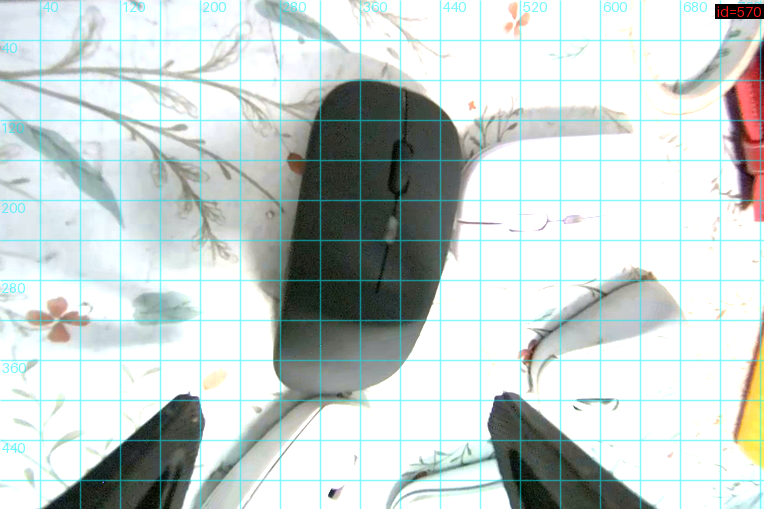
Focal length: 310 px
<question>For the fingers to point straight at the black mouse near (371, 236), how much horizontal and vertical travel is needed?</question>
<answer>0.4 in to the right, 1.7 in up.</answer>
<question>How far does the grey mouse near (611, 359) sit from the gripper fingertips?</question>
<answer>5.6 in.</answer>
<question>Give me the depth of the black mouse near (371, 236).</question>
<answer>3.9 in.</answer>
